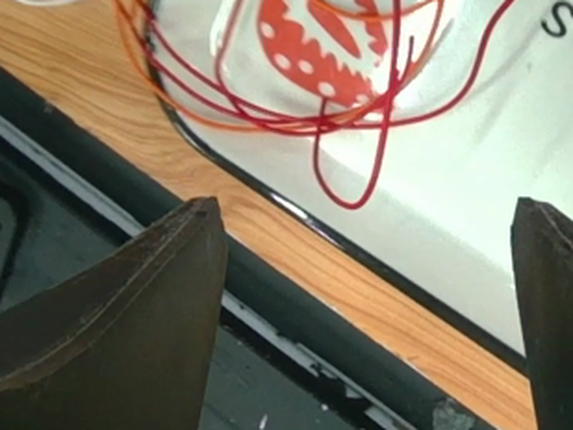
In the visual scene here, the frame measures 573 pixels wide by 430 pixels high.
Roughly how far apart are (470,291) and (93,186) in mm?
177

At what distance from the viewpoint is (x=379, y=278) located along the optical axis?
298 mm

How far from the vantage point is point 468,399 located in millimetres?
297

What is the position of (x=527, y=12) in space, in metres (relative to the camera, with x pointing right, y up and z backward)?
(0.074, 0.062, -0.232)

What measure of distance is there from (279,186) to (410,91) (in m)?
0.06

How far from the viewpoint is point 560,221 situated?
0.410 feet

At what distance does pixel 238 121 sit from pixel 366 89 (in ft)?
0.17

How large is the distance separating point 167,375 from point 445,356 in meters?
0.20

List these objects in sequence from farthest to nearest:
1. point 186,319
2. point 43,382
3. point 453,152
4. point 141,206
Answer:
point 141,206 → point 453,152 → point 186,319 → point 43,382

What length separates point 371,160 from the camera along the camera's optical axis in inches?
10.88

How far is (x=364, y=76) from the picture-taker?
0.877 feet

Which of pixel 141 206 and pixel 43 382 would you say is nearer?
pixel 43 382

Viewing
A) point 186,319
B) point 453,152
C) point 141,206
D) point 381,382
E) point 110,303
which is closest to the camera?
point 110,303

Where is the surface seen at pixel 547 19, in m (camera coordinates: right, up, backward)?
(0.079, 0.059, -0.230)

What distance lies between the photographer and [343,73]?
0.887 ft

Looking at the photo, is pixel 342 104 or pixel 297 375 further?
pixel 297 375

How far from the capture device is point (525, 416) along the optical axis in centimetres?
28.8

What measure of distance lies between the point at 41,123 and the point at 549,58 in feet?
0.75

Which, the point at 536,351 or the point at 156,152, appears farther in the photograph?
the point at 156,152

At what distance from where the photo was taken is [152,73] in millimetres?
291

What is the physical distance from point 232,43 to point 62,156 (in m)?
0.12

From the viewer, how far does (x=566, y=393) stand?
10.5 cm

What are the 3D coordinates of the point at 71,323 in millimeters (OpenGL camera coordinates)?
(-23, -12, -93)
